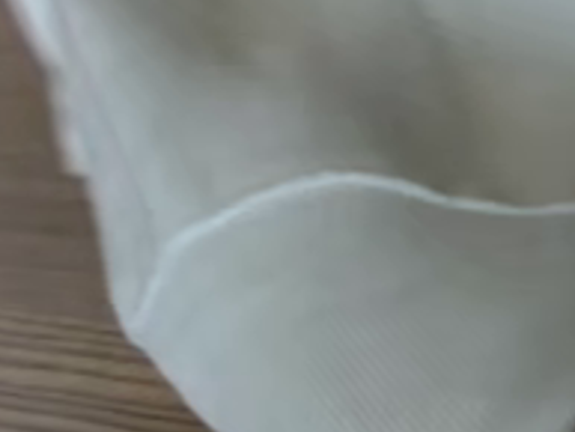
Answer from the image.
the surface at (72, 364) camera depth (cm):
39.8
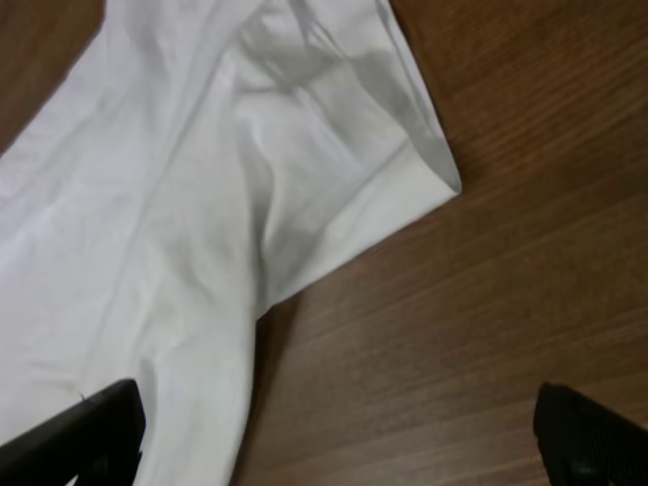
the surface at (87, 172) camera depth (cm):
28.5
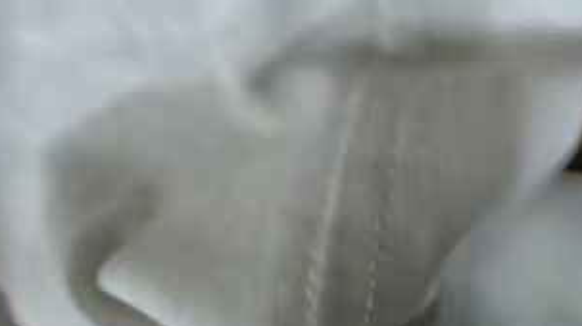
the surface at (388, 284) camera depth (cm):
9.3
